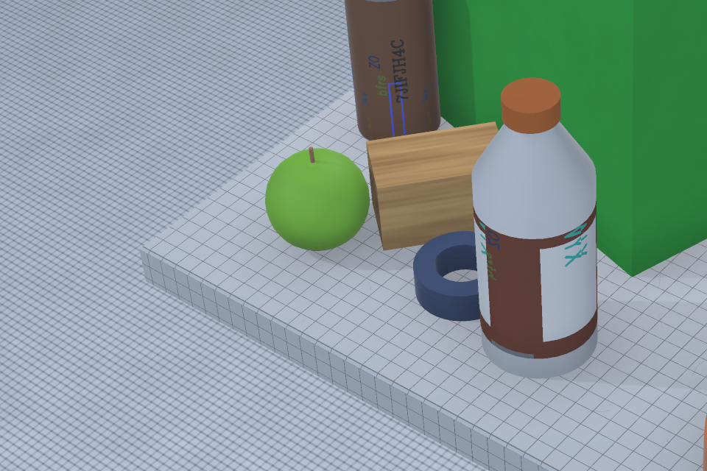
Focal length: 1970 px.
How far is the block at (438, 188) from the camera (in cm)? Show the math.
Actual size ≈ 6.1 cm
Edges: (429, 132), (445, 233)
Size in pixels = √((445 − 429)² + (233 − 132)²) = 102 px
Distance from the camera = focal length × actual size ÷ size in pixels = 1970 × 6.1 ÷ 102 = 117.8 cm
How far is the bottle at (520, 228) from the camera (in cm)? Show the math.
Actual size ≈ 6.3 cm
Edges: (474, 230), (596, 226)
Size in pixels = √((596 − 474)² + (230 − 226)²) = 122 px
Distance from the camera = focal length × actual size ÷ size in pixels = 1970 × 6.3 ÷ 122 = 101.7 cm
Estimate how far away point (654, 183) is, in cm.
109.7
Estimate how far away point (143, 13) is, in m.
2.639
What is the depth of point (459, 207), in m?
1.155
